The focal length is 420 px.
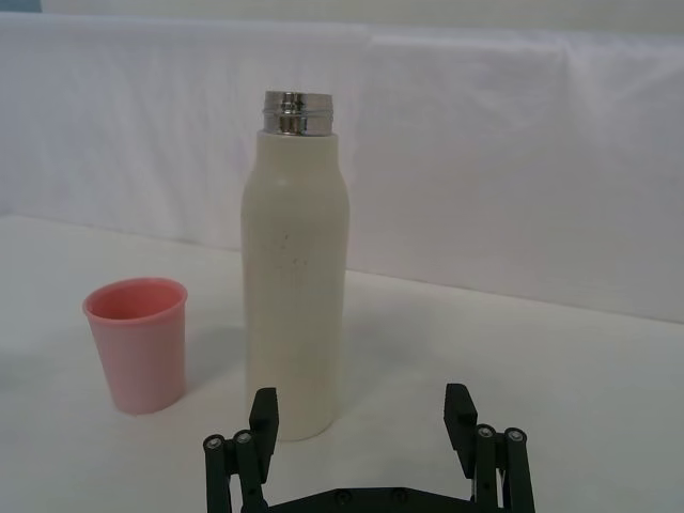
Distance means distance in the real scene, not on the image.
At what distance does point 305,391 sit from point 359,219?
0.985ft

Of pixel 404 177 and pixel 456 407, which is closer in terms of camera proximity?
pixel 456 407

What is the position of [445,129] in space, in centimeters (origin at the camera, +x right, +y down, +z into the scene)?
(11.2, -15.0, 47.3)

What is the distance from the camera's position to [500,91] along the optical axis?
44.3cm

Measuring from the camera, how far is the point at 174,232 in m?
0.630

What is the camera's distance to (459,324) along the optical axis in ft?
1.500

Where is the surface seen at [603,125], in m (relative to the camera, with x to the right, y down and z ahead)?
(0.265, -0.142, 0.429)

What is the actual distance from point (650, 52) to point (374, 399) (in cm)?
41.5

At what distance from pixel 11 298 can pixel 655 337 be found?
70.8cm

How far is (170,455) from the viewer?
276mm

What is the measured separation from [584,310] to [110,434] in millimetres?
500

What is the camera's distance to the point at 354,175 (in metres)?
0.522

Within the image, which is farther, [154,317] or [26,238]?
[26,238]

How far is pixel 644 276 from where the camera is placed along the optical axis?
0.472 m

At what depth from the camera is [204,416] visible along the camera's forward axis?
31.1 centimetres

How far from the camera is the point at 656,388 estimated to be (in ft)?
1.207
